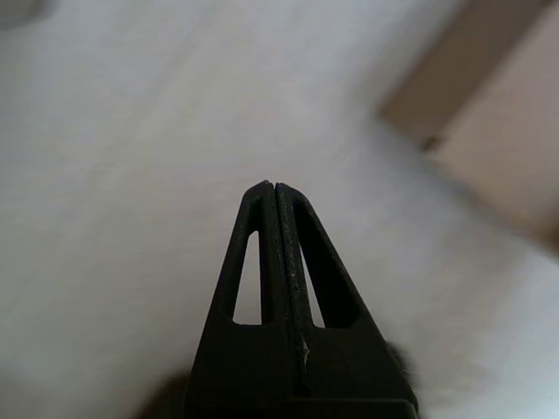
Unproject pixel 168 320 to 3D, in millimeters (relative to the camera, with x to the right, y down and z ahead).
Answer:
(-156, 154, 580)

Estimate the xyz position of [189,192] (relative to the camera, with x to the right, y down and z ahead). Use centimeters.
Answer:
(-11.0, -2.0, 50.6)

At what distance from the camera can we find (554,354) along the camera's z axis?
0.766 meters

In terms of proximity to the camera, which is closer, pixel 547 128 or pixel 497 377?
pixel 547 128

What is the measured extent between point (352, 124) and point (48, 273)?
16.59 inches

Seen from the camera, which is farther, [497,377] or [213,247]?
[497,377]

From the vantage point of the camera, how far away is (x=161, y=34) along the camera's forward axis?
1.385ft

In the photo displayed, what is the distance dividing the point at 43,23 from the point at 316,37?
274 mm

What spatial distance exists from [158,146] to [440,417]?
0.677m

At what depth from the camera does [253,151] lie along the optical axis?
498 mm

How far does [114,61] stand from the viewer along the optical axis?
0.425 m

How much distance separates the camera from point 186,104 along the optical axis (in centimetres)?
45.9

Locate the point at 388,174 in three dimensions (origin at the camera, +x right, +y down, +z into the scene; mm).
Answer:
(132, -43, 546)

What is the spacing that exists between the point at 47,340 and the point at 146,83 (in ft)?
1.268

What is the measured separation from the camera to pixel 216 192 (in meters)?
0.512

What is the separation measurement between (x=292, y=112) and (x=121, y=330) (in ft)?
1.227

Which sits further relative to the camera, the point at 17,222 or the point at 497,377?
the point at 497,377

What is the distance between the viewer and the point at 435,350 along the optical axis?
0.701 m

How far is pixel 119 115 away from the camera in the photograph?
0.451 metres

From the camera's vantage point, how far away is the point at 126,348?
0.589 metres

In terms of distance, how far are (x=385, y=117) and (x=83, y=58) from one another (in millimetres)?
336
